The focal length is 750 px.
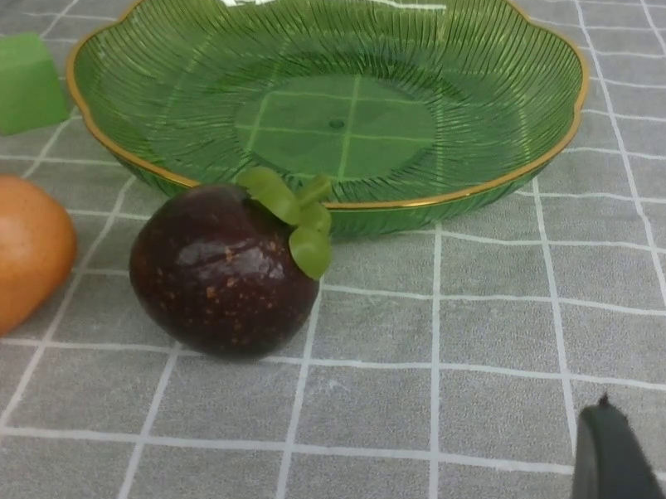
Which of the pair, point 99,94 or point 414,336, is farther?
point 99,94

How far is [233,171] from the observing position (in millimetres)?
373

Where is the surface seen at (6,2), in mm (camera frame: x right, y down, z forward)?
(-215, -164, 527)

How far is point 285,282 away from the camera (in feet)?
0.836

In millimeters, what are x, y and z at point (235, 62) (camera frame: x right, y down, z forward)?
(-57, -109, 452)

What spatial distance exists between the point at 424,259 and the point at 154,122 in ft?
0.539

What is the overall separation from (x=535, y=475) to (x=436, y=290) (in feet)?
0.302

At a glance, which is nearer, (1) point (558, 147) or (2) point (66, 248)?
(2) point (66, 248)

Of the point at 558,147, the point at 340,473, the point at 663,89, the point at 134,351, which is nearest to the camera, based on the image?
the point at 340,473

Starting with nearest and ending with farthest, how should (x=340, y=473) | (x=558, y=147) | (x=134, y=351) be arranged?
(x=340, y=473) → (x=134, y=351) → (x=558, y=147)

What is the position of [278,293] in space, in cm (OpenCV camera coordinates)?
(-1.8, 1.5, 25.4)

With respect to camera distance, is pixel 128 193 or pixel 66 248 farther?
pixel 128 193

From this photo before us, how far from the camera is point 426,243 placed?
0.334 metres

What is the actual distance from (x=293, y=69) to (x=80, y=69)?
0.416 ft

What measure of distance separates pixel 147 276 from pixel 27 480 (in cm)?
7.5

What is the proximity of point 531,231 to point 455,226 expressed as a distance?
35mm

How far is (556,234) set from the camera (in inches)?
13.32

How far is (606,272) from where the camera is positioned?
1.045ft

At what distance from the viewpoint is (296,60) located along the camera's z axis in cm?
45.9

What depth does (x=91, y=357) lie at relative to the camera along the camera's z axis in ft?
0.947

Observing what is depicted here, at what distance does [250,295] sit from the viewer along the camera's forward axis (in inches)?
9.84

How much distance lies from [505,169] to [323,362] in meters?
0.142

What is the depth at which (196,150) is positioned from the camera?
38.6 centimetres
